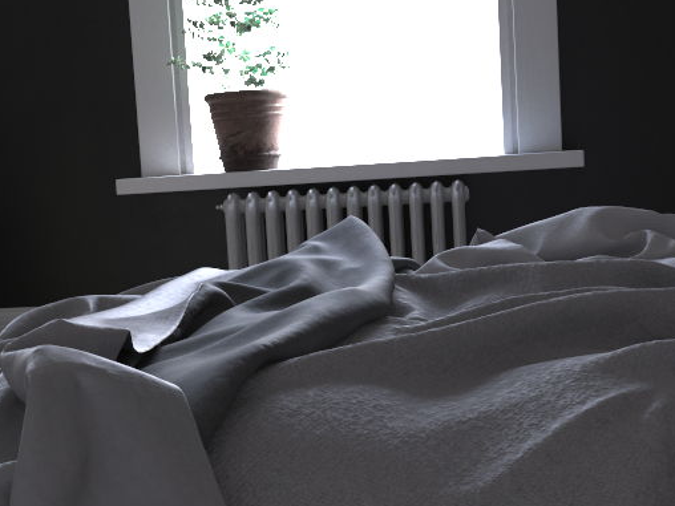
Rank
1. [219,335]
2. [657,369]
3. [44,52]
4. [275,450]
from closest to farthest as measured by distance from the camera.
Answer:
[275,450], [657,369], [219,335], [44,52]

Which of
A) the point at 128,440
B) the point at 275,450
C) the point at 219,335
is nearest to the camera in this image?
the point at 128,440

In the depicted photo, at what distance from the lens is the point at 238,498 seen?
1255mm

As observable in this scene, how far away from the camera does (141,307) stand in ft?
7.21

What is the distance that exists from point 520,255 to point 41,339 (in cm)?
125

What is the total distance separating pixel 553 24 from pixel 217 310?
3.34 metres

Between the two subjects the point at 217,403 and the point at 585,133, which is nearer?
the point at 217,403

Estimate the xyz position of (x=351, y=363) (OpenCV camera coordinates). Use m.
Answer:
(0.02, 0.14, 1.51)

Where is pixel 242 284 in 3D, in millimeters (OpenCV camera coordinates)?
(-175, 59, 2156)

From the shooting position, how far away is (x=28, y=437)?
1166 millimetres

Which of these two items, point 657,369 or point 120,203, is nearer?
point 657,369

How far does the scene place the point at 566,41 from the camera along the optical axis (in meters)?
5.16

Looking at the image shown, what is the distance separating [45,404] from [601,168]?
4.27 meters

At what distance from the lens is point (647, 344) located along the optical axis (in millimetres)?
1443

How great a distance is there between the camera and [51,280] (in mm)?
5521

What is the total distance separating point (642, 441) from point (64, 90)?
179 inches

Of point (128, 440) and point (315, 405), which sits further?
point (315, 405)

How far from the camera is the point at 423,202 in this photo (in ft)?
16.4

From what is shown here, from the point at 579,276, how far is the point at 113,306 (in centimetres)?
93

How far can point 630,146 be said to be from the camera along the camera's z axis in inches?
203

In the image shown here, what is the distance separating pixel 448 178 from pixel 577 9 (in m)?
0.89

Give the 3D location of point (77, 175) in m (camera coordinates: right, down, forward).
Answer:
(-1.22, -0.36, 5.46)

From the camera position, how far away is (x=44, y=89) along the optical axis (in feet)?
17.8
